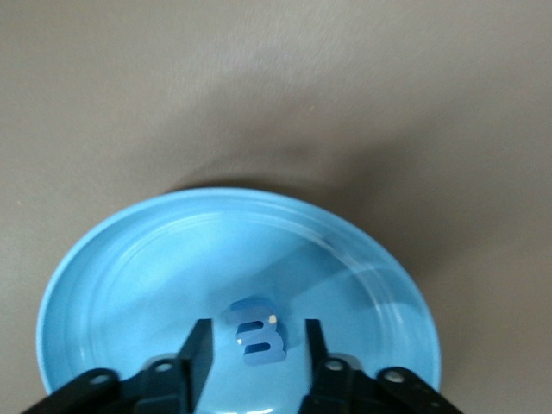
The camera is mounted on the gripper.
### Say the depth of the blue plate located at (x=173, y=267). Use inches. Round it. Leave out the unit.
6

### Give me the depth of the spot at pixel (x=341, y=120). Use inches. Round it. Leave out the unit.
6

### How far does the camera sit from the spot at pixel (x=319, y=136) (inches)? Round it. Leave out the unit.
6

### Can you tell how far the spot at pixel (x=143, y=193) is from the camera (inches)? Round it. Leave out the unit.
6

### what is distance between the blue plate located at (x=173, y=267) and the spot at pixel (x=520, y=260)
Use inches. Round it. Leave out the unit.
7

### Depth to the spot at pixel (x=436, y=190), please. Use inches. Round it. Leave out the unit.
6

